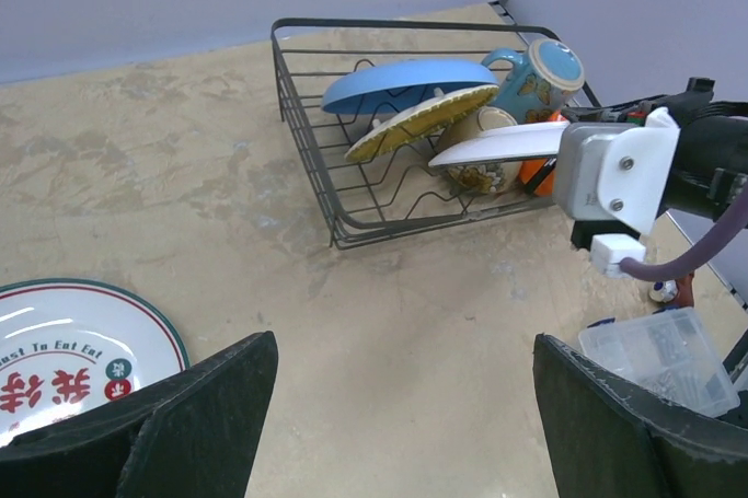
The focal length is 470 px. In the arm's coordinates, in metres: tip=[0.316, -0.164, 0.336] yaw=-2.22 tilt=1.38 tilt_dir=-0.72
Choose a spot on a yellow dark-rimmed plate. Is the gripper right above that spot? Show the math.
Yellow dark-rimmed plate: pixel (422, 118)
Going straight down, the gripper lands at: (291, 466)
Gap right in the image ≈ 0.064 m
Gap up in the image ≈ 0.299 m
Image right, in the arm's axes = (cos(yaw), sin(yaw)) = (cos(-2.22), sin(-2.22)) = (-0.605, -0.797)
Image up, in the arm's axes = (-sin(yaw), cos(yaw)) = (0.797, -0.605)
Move = gap right × image right + gap up × image up = 0.064 × (-0.605, -0.797) + 0.299 × (0.797, -0.605) = (0.200, -0.232) m
Target = tip + move = (0.316, -0.164) + (0.200, -0.232) = (0.516, -0.396) m
Distance to move = √(0.200² + (-0.232)²) = 0.306 m
Lined up (within 0.02 m)? 0.306 ≥ 0.02, so no
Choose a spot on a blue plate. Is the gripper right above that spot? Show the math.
Blue plate: pixel (405, 85)
Going straight down, the gripper lands at: (291, 466)
Gap right in the image ≈ 0.039 m
Gap up in the image ≈ 0.309 m
Image right, in the arm's axes = (cos(yaw), sin(yaw)) = (cos(-2.22), sin(-2.22)) = (-0.605, -0.797)
Image up, in the arm's axes = (-sin(yaw), cos(yaw)) = (0.797, -0.605)
Move = gap right × image right + gap up × image up = 0.039 × (-0.605, -0.797) + 0.309 × (0.797, -0.605) = (0.223, -0.218) m
Target = tip + move = (0.316, -0.164) + (0.223, -0.218) = (0.539, -0.382) m
Distance to move = √(0.223² + (-0.218)²) = 0.312 m
Lined up (within 0.02 m)? 0.312 ≥ 0.02, so no
